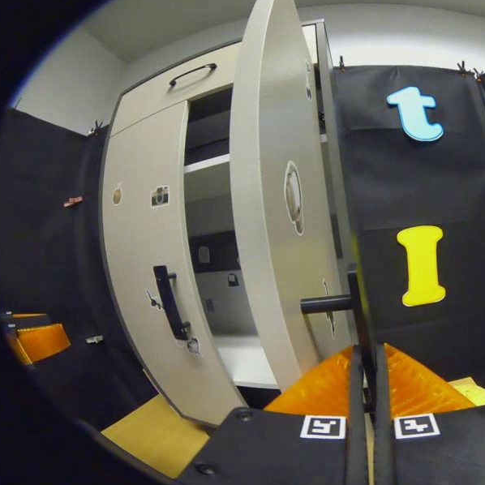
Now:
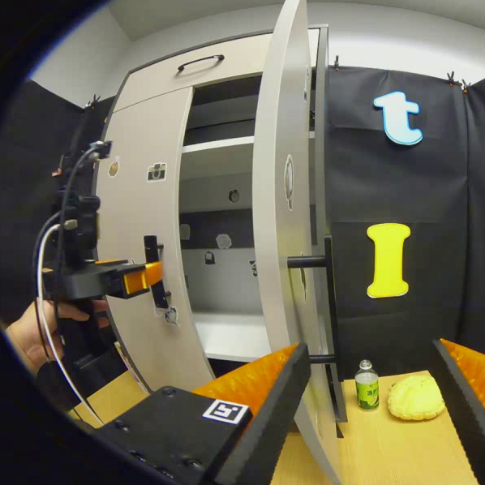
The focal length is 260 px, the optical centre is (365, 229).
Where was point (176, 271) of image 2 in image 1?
[192, 299]
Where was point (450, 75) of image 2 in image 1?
[461, 65]
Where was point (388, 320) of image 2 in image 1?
[427, 328]
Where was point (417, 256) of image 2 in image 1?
[452, 259]
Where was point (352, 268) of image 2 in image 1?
[384, 277]
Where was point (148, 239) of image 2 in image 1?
[158, 270]
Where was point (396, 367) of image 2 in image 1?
hidden
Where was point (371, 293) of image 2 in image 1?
[406, 301]
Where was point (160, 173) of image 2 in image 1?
[163, 197]
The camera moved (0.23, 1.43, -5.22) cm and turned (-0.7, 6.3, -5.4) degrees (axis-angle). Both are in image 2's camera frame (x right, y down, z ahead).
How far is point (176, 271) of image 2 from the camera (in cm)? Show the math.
In image 1: (192, 299)
Lens distortion: too large to triangulate
Depth by eye ≈ 35.0 cm
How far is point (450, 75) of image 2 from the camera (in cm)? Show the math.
In image 1: (461, 65)
Lens distortion: too large to triangulate
Depth by eye ≈ 96.5 cm
